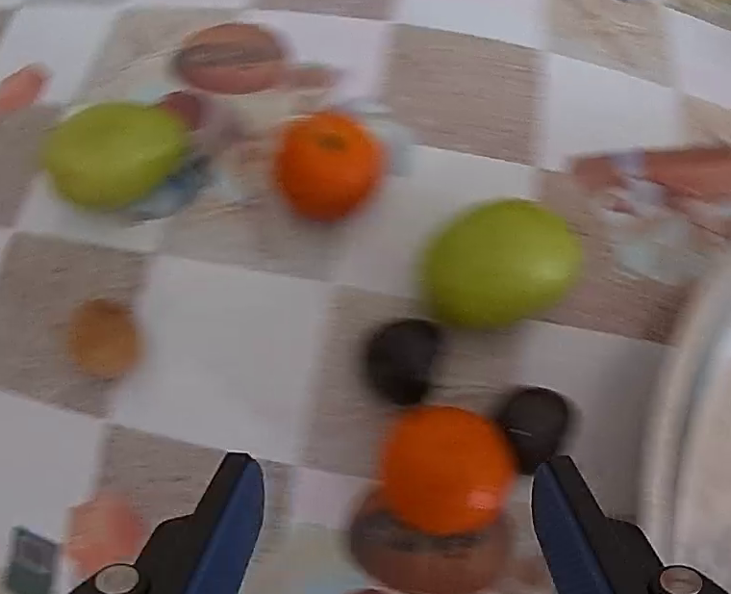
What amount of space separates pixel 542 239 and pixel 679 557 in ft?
0.385

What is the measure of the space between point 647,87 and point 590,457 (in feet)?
0.544

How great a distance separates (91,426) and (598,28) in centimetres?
27.2

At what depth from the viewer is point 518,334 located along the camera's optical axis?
195 millimetres

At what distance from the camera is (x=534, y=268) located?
168mm

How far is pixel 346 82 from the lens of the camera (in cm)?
22.9

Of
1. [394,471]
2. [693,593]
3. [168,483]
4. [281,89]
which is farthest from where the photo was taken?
[281,89]

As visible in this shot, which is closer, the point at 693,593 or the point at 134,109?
the point at 693,593

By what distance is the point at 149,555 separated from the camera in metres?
0.081

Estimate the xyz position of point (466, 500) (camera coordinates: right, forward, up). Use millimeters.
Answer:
(26, 149, -54)

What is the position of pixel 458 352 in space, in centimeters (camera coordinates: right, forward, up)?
(3.1, 19.3, -1.8)

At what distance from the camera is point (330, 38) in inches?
9.32

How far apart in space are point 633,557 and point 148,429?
0.503 ft

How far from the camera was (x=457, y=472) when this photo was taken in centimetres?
15.0

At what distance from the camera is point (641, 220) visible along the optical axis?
21.0 centimetres

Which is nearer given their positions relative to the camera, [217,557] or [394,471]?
[217,557]

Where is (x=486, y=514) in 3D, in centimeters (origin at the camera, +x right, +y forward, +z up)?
(3.3, 15.2, -6.0)

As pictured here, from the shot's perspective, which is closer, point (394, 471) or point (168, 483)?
point (394, 471)

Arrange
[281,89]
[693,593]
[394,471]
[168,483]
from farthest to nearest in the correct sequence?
[281,89], [168,483], [394,471], [693,593]

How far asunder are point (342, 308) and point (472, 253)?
0.166ft

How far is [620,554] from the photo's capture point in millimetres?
79

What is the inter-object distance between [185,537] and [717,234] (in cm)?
22.1

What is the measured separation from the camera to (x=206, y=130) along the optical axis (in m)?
0.222
